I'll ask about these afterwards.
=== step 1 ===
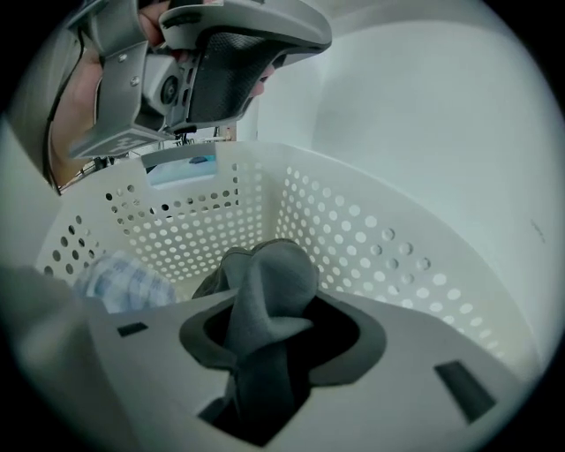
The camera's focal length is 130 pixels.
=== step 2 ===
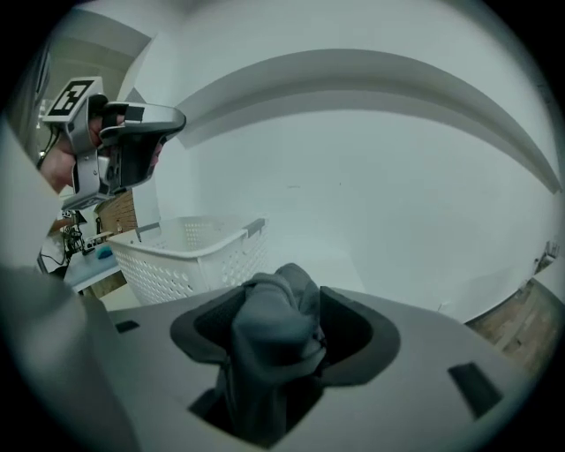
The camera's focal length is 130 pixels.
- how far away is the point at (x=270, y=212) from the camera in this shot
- 53.2cm.
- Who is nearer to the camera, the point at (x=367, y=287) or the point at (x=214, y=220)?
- The point at (x=214, y=220).
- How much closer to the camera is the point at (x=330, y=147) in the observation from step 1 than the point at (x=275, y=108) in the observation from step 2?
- 8.0cm.
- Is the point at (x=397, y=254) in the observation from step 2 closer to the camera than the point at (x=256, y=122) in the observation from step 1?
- Nope.
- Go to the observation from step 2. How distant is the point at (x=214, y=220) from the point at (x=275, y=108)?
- 47.4cm.
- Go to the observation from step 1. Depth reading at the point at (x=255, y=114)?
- 30.2cm.
